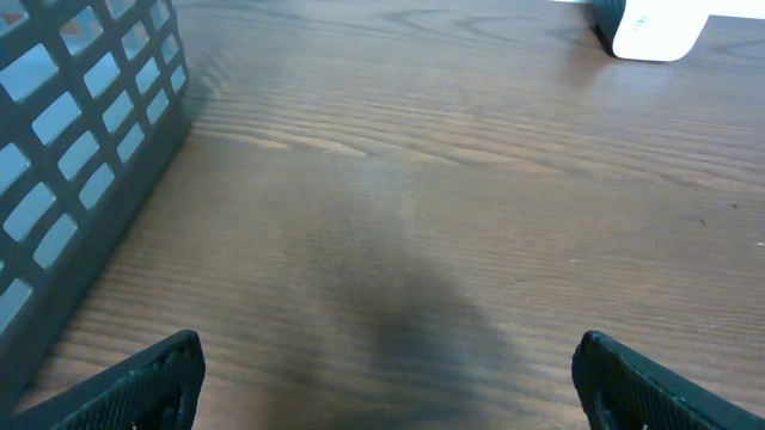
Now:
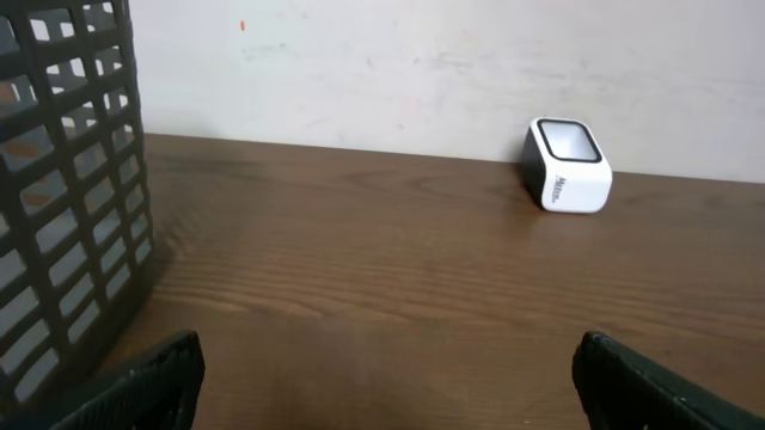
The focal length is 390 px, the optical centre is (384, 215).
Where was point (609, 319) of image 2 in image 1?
[673, 172]
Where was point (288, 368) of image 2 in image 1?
[334, 201]
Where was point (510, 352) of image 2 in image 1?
[561, 198]
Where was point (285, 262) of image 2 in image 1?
[325, 102]
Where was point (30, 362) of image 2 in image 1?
[88, 171]
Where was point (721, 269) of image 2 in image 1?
out of view
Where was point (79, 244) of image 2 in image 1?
[110, 53]
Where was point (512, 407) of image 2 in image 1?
[558, 247]
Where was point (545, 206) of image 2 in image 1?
[616, 52]
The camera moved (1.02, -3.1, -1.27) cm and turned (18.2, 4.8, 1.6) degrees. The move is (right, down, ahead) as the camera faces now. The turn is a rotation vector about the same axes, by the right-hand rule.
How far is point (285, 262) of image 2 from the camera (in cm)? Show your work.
In image 1: (325, 102)
Lens distortion: small
Without the rotation = (325, 102) rotated by (-18.2, -4.8, -1.6) degrees = (292, 230)
Shift in y = 230 - 262 = -32 px
Pixels from centre = 230 - 215 = 15 px
Depth = (focal length * move down - pixels from centre * move ahead) / shift = (390 * (-3.1) - 15 * (-1.27)) / (-32) = (-1209 - (-19.05)) / (-32) = -1189.95 / (-32) = 37.2 cm
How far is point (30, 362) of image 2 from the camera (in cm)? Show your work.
In image 1: (88, 171)
Lens distortion: small
Without the rotation = (88, 171) rotated by (-18.2, -4.8, -1.6) degrees = (27, 307)
Shift in y = 307 - 362 = -55 px
Pixels from centre = 307 - 215 = 92 px
Depth = (focal length * move down - pixels from centre * move ahead) / shift = (390 * (-3.1) - 92 * (-1.27)) / (-55) = (-1209 - (-116.84)) / (-55) = -1092.16 / (-55) = 19.9 cm
